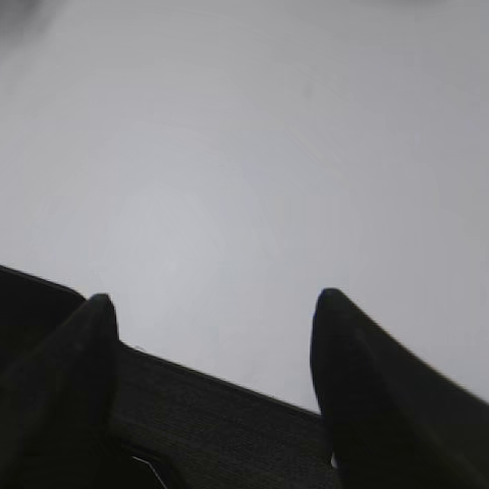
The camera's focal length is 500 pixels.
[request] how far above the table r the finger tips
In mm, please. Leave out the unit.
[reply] 197
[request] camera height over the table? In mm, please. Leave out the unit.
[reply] 317
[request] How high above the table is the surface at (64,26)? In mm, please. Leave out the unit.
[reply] 0
